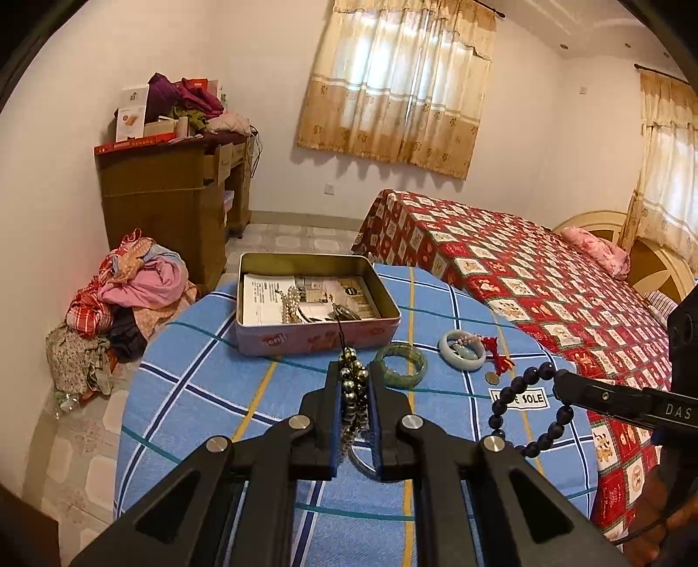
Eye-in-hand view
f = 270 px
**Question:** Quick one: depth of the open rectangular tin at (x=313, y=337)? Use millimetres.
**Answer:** 299 mm

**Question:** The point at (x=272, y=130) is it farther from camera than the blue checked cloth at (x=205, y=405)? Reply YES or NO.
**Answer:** YES

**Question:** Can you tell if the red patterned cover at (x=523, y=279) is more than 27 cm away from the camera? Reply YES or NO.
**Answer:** YES

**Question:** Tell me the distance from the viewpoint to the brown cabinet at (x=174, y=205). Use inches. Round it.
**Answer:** 35 in

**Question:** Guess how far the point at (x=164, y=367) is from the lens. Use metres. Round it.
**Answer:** 0.23 m

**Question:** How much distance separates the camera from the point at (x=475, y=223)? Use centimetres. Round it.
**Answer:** 112 cm

